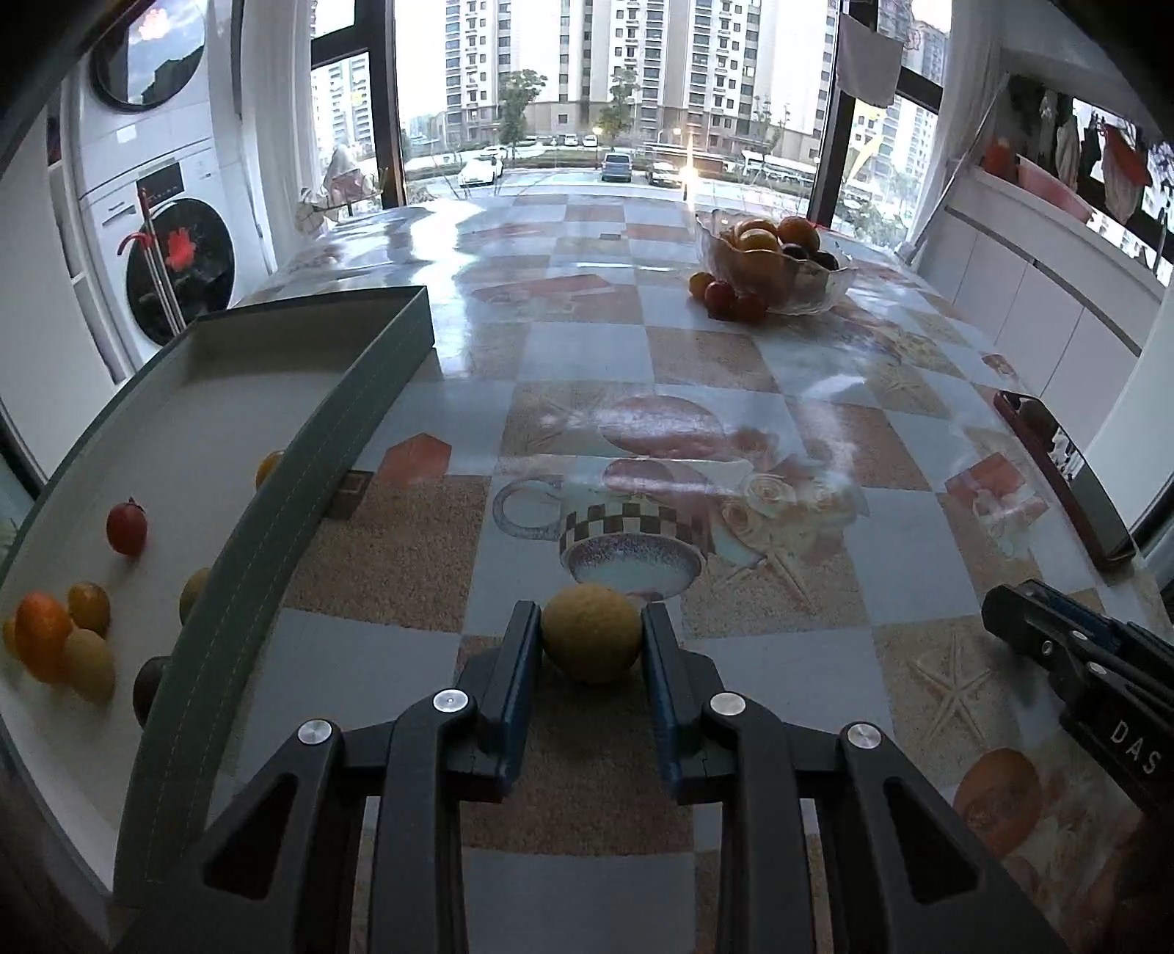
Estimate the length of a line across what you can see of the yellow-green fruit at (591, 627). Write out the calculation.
Real span ≈ 2.6 cm
Edge pixels: (591, 584), (591, 683)
Span in pixels = 683 - 584 = 99 px
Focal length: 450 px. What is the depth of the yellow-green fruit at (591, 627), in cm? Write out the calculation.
Distance from the camera = focal length * real span / span in pixels = 450 * 2.6 / 99 = 11.8 cm
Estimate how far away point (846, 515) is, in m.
0.161
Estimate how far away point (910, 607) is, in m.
0.133
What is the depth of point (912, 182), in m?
1.165
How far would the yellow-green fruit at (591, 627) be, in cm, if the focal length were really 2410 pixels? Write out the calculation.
Distance from the camera = focal length * real span / span in pixels = 2410 * 2.6 / 99 = 63.3 cm
